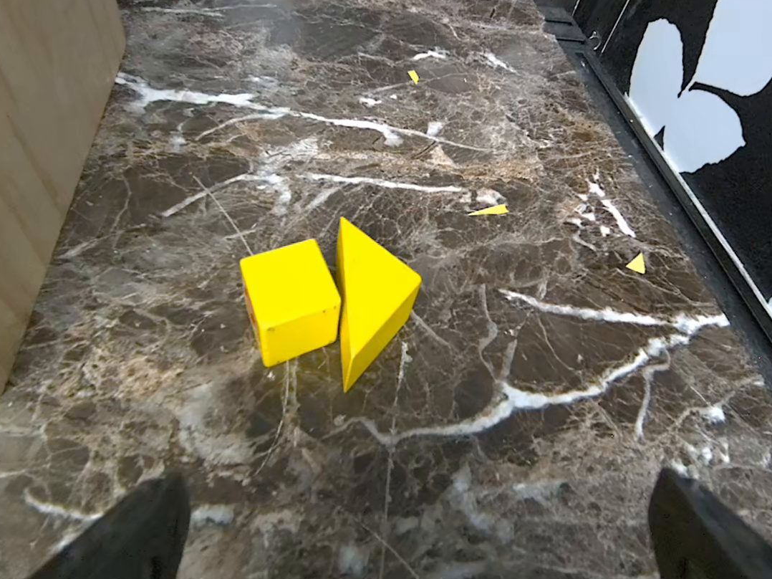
Compared with the jaws, the yellow block near (292, 292) is off to the left.
The axial distance from the jaws to the yellow block near (292, 292) is 7.8 cm.
